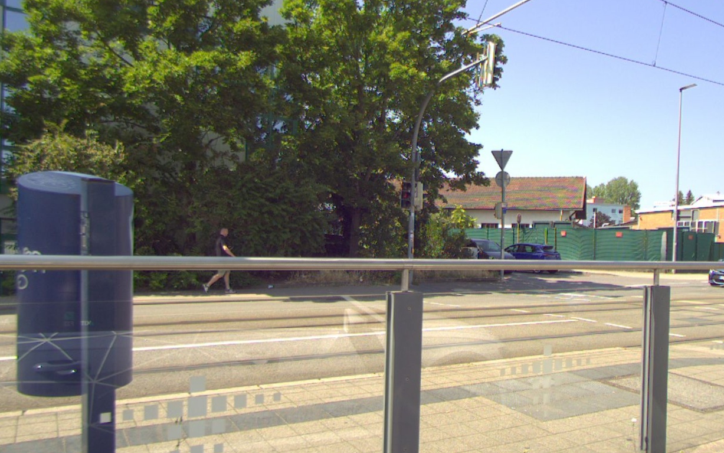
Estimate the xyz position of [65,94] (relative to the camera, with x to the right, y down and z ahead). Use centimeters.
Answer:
(-868, -370, 1740)

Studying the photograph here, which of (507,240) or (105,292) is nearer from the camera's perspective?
(105,292)

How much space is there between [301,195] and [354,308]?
6982 millimetres

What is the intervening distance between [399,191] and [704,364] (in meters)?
13.6

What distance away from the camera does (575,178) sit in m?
51.4

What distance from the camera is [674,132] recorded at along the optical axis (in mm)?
29667

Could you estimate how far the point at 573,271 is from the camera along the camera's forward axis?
85.2ft

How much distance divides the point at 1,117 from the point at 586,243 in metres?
26.7

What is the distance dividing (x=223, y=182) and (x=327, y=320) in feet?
29.0

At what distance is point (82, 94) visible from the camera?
1484cm

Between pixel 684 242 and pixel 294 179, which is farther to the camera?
pixel 684 242

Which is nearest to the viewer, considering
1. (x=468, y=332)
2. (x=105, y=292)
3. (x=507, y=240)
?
(x=105, y=292)

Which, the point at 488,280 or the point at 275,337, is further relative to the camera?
the point at 488,280

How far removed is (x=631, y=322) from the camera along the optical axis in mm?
2890

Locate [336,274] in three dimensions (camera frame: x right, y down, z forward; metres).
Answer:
(-0.80, 1.44, 18.18)

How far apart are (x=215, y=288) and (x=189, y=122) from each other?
13.4 ft

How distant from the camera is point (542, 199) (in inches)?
1892

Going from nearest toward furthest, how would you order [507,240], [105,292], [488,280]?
[105,292]
[488,280]
[507,240]

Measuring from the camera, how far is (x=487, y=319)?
900 cm

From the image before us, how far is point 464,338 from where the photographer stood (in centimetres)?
771

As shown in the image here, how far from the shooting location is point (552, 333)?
7.93 m

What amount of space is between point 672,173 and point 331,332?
2779 centimetres

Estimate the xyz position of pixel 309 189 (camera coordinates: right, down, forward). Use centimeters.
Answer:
(-147, -99, 1661)
